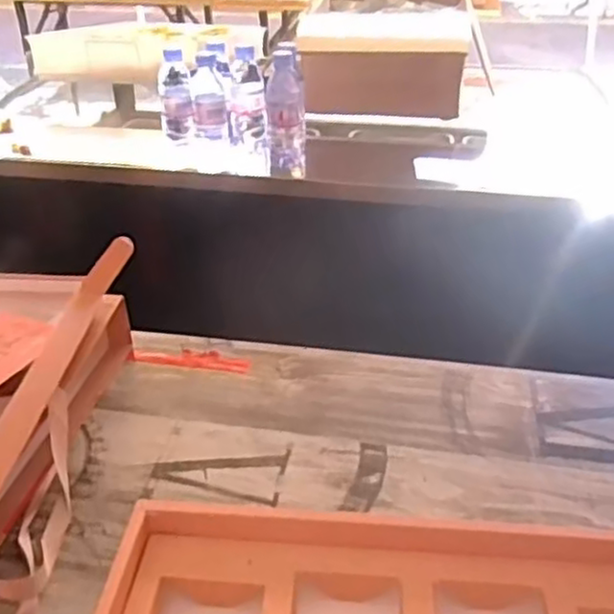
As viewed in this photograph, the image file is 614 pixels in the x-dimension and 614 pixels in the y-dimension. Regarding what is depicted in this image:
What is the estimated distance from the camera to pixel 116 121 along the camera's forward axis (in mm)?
2115

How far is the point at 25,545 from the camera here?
64.7cm

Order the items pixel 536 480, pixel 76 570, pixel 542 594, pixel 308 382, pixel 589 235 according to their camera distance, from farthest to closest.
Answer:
pixel 589 235, pixel 308 382, pixel 536 480, pixel 76 570, pixel 542 594

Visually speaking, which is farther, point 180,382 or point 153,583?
point 180,382

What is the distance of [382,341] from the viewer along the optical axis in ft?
4.344

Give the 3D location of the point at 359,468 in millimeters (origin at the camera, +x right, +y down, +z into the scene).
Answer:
(53, 164, 727)

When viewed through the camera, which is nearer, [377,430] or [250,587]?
[250,587]

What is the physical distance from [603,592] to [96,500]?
46.2 centimetres

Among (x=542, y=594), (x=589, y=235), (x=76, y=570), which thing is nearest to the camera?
(x=542, y=594)

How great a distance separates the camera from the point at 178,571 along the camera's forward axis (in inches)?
23.39

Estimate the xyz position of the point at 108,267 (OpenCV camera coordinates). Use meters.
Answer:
(-0.236, -0.048, 0.834)

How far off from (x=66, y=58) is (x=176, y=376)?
3.661 ft

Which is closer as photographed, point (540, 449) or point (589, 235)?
point (540, 449)

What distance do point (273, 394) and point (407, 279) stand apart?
1.628 ft

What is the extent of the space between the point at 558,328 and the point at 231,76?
0.690 m

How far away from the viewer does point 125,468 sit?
0.736 meters

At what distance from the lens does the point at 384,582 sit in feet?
1.910

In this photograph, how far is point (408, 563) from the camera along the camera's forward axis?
0.585m

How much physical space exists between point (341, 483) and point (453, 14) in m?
0.994

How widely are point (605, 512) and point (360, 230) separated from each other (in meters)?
0.719

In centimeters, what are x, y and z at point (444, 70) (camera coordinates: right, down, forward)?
(25.0, -43.0, 125.9)

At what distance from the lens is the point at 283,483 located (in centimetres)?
71.6

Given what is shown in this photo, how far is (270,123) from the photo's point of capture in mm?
1183
